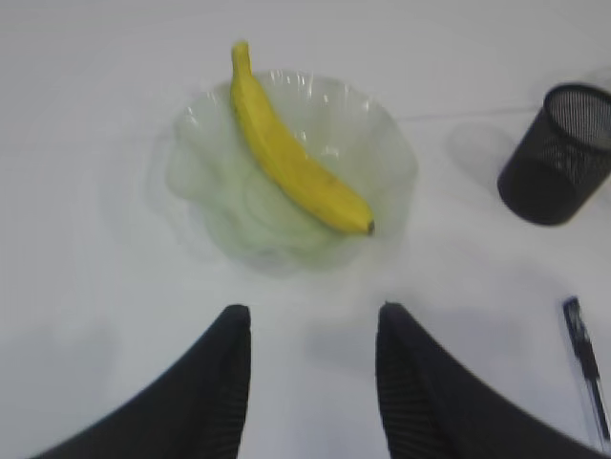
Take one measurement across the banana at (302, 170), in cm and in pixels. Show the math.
Real span ≈ 17.6 cm
Opposite edges: (233, 77), (349, 232)
Span in the image = √((349 - 233)² + (232 - 77)²) = 194 px
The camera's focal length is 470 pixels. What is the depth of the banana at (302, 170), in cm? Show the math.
Depth = focal length · real span / span in the image = 470 · 17.6 / 194 = 42.6 cm
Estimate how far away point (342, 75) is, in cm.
55.5
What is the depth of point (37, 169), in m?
0.434
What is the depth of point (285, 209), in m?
0.434
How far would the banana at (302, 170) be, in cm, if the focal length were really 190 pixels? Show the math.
Depth = focal length · real span / span in the image = 190 · 17.6 / 194 = 17.2 cm
